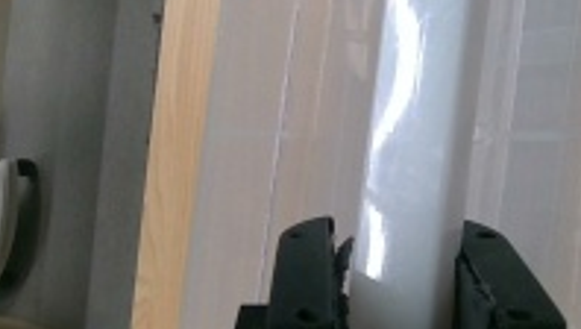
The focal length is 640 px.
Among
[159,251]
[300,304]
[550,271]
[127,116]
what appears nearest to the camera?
[300,304]

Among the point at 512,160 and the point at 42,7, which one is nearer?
the point at 512,160

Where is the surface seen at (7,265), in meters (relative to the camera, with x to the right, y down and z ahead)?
(-0.862, 0.312, 1.958)

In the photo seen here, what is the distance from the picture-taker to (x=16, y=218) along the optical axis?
184.9 centimetres

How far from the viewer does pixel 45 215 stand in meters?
1.839

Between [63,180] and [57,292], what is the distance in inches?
12.12

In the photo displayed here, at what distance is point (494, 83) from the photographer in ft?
1.049

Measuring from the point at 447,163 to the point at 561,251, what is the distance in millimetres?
213

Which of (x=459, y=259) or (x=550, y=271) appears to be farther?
(x=550, y=271)

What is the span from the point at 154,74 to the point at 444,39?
152.2 centimetres

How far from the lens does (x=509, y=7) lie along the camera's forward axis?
0.320 metres

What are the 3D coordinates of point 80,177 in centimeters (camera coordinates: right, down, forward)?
(-55.9, 3.9, 173.9)

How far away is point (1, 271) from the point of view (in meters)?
1.951

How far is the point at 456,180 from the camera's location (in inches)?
3.97

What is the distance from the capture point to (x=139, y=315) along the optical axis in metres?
0.495

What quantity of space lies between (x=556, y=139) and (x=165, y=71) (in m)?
0.320

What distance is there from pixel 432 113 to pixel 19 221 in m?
2.025

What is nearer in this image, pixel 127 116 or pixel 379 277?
pixel 379 277

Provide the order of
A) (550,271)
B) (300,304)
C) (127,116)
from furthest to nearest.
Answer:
1. (127,116)
2. (550,271)
3. (300,304)

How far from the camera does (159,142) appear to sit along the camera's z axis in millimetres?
509

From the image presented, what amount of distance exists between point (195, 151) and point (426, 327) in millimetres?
393

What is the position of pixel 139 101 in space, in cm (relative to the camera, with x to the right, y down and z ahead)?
(-36.8, -15.0, 160.6)

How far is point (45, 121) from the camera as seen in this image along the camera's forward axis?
1.907 m
